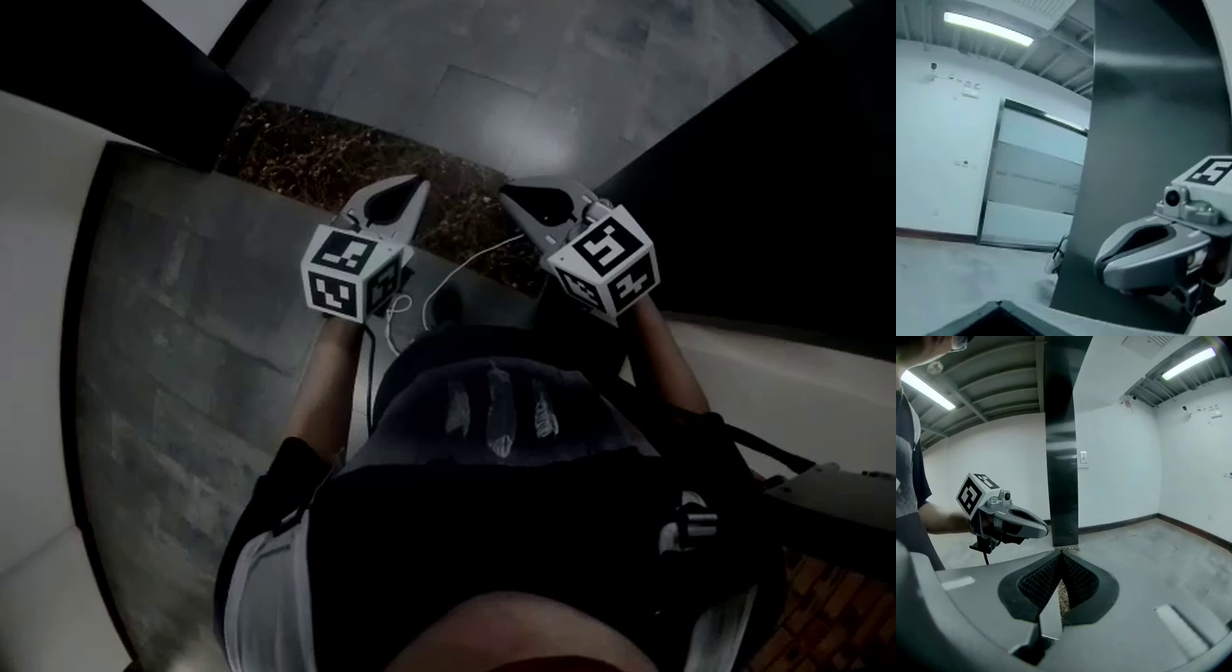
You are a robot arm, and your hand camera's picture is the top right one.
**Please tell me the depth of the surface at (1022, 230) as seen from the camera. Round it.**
312 cm.

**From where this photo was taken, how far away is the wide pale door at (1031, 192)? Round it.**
328 cm.

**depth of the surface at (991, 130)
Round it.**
297 cm.

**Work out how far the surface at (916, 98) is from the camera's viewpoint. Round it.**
231 cm.

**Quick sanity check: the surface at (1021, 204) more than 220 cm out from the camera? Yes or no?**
Yes.

